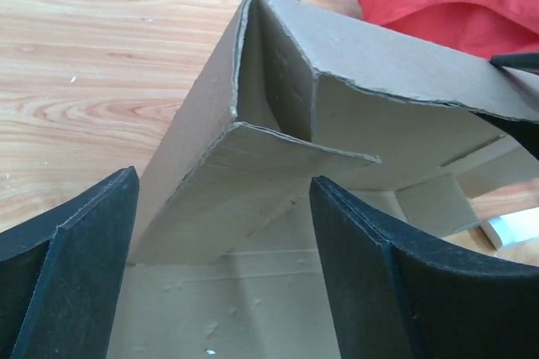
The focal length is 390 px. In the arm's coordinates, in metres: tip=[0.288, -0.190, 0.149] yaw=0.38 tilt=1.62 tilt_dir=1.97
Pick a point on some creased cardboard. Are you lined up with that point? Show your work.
Creased cardboard: at (252, 138)
Where the gripper would land if lowered straight down: (222, 181)
Offset right in the image ≈ 0.001 m
Offset up in the image ≈ 0.001 m
Image right, in the arm's axes = (cos(yaw), sin(yaw)) = (cos(0.38), sin(0.38)) = (0.929, 0.371)
Image up, in the arm's axes = (-sin(yaw), cos(yaw)) = (-0.371, 0.929)
Move = offset right × image right + offset up × image up = 0.001 × (0.929, 0.371) + 0.001 × (-0.371, 0.929) = (0.001, 0.001) m
New position = tip + move = (0.288, -0.190) + (0.001, 0.001) = (0.289, -0.189) m
Distance to move = √(0.001² + 0.001²) = 0.001 m
Lined up (within 0.02 m)? 0.001 < 0.02, so yes
